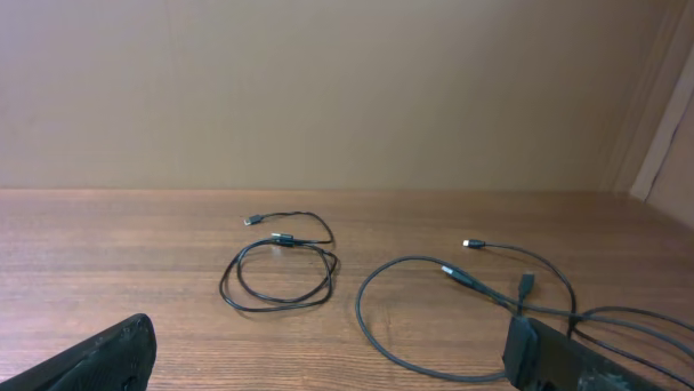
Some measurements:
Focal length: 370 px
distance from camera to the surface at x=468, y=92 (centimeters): 58.0
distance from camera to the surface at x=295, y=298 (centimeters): 37.9
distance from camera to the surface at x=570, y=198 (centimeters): 62.7
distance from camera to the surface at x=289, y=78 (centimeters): 55.5
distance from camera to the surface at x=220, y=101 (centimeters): 56.4
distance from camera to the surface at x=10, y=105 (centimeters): 54.8
